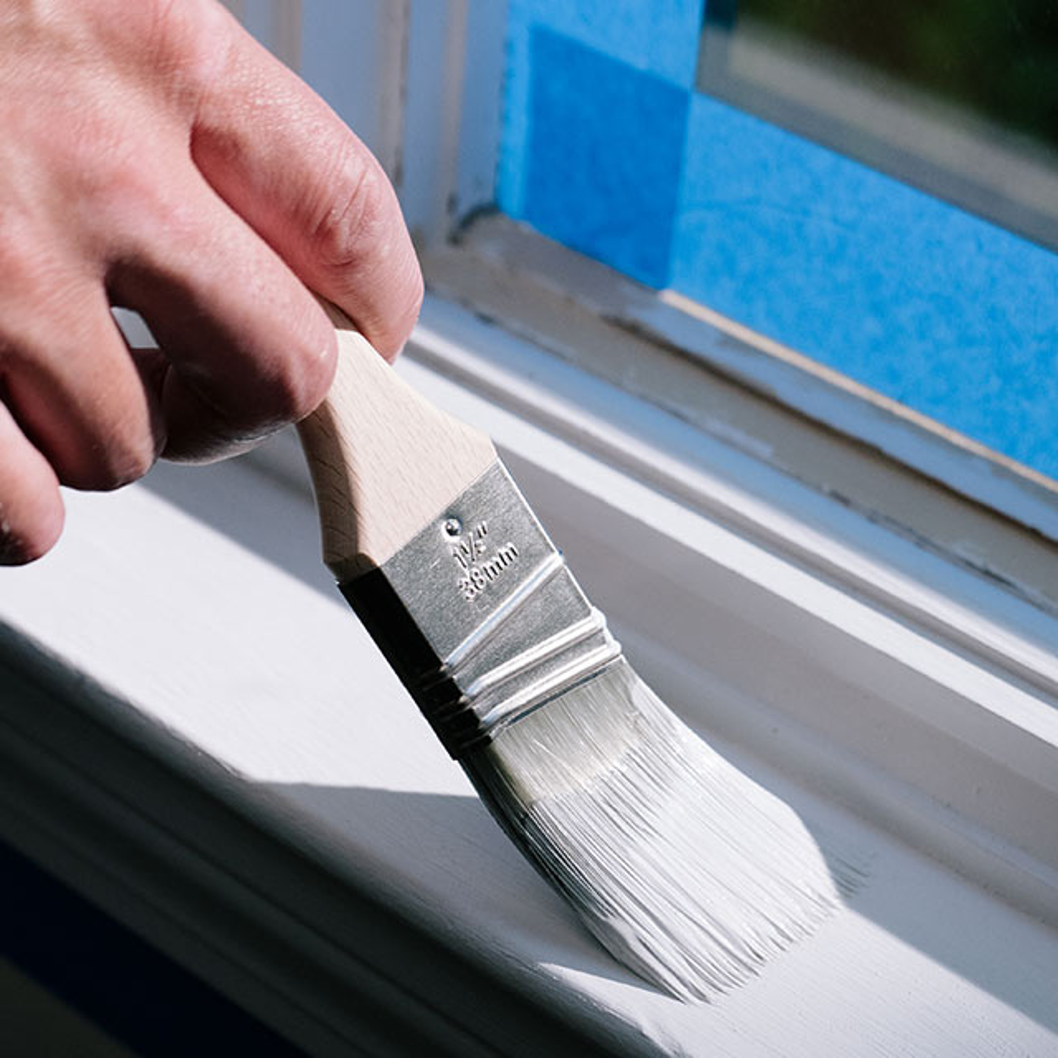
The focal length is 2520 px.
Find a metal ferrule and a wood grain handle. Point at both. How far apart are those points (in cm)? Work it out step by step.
Metal ferrule: pixel (483, 615), depth ≈ 51.5 cm
Wood grain handle: pixel (381, 457), depth ≈ 50.6 cm
Difference in the image plane ≈ 3.8 cm
Depth difference = 51.5 - 50.6 = 0.9 cm
Distance = √(difference in the image plane² + depth difference²) = √(3.8² + 0.9²) = 3.9 cm
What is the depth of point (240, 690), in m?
0.598
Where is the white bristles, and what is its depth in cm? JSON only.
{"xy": [655, 837], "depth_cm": 53.2}
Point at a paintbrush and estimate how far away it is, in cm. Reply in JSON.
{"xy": [548, 693], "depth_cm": 52.7}
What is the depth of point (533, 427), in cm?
62.5
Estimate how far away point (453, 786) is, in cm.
58.1
